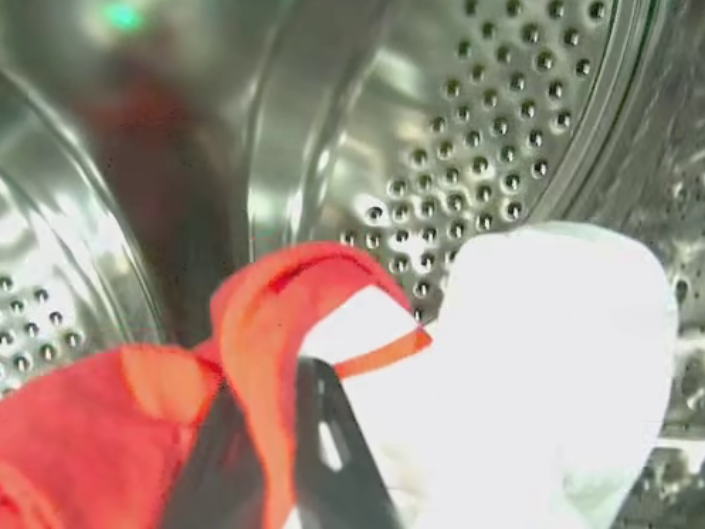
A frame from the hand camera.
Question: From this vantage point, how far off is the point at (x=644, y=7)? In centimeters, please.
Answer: Roughly 33.6 centimeters.

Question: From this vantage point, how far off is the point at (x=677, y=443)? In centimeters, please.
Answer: Roughly 29.0 centimeters.

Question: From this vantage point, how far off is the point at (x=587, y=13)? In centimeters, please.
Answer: Roughly 34.1 centimeters.

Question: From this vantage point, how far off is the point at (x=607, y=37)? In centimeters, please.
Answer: Roughly 34.5 centimeters.

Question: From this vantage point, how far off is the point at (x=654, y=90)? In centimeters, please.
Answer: Roughly 34.8 centimeters.

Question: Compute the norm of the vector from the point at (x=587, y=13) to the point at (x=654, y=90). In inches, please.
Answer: It comes to 2.0 inches.

